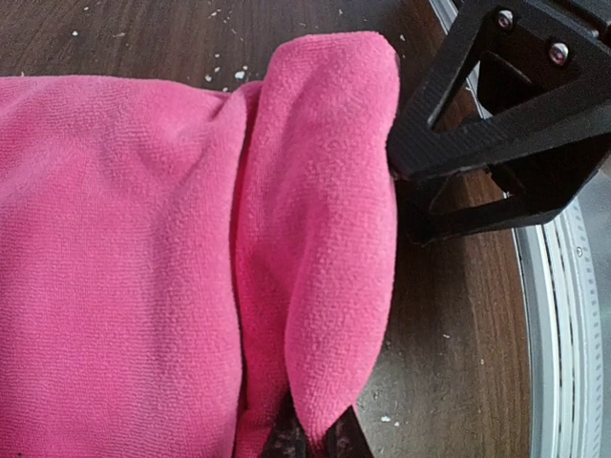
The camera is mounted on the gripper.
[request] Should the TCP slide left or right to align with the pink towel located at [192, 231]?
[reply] Pretty sure it's left.
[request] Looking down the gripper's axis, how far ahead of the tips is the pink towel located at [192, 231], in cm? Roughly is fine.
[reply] Estimated 2 centimeters.
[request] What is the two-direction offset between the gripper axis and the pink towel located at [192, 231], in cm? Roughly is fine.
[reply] Move the gripper 4 centimeters left and 5 centimeters up.
